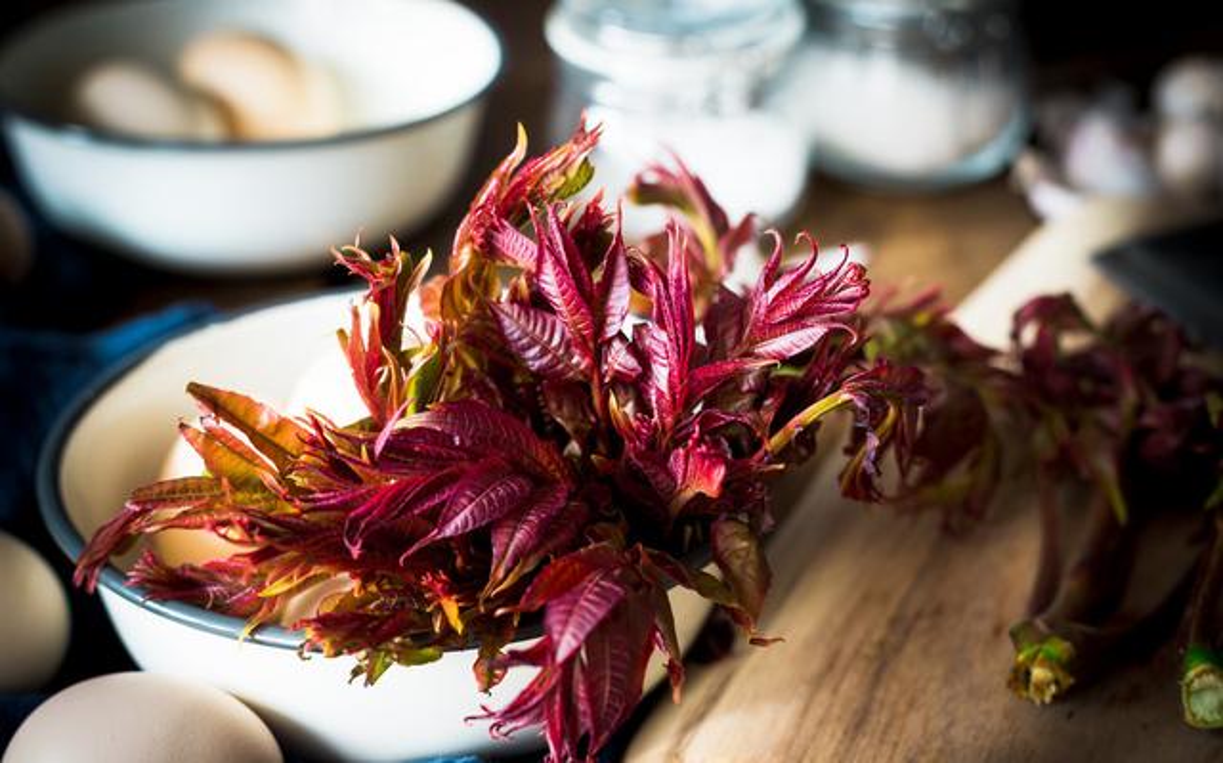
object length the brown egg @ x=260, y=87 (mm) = 56
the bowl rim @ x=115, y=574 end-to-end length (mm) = 145
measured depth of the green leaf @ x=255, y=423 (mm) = 496
